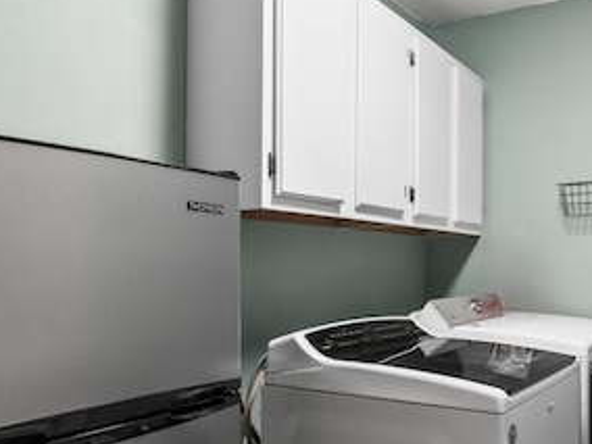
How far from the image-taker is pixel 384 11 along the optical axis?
218cm

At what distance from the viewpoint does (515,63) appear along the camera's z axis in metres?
2.91

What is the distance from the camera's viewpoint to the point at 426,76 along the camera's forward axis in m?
2.44

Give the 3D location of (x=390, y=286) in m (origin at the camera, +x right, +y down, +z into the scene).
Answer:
(0.48, 0.32, 2.90)

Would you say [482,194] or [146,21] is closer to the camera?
[146,21]

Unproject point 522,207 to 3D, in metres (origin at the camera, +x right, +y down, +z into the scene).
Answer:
(1.15, -0.08, 2.85)

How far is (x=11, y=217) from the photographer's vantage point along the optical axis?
3.14 ft

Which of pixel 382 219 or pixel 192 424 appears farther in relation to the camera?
pixel 382 219

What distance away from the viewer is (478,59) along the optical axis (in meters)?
3.05

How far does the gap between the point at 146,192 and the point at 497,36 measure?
243cm

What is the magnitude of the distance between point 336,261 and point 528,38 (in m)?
1.51

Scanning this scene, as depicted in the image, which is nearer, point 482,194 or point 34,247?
point 34,247

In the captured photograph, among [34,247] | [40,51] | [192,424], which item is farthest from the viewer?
[40,51]

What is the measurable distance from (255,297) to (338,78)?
31.6 inches

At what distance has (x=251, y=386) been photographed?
200 cm

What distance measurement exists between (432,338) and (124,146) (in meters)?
1.14

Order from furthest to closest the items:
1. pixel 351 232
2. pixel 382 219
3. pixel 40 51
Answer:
1. pixel 351 232
2. pixel 382 219
3. pixel 40 51

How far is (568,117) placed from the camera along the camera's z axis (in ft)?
8.97

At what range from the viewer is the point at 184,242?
3.96ft

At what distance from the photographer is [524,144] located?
2.86 metres

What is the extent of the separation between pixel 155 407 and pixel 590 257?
7.30ft

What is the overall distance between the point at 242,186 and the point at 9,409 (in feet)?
3.06

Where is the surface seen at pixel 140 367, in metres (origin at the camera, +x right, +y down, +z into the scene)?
(-0.26, 0.26, 1.11)
